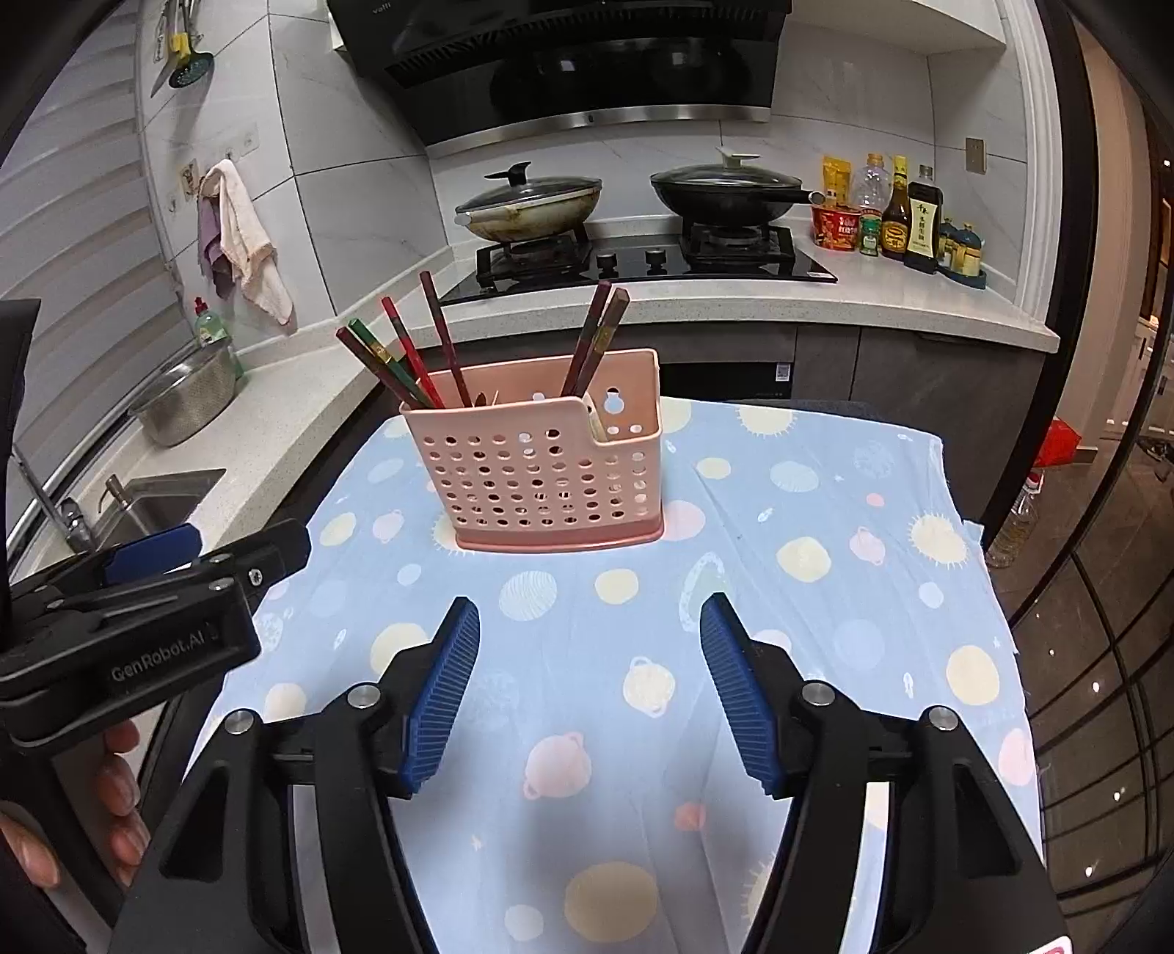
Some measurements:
1. How wide should I open the fingers to get around the pink utensil caddy? Give it in centimetres.
17.7
2. how far away is the cloth at (593, 806) from the pink utensil caddy at (523, 478)
Give it in centimetres.
23.1
3. Given the cloth at (593, 806) and the pink utensil caddy, return the one closer to the camera.
cloth
4. Can you tell how far the red chopstick at (389, 306) is from the camera? Give it in centimetres.
31.8
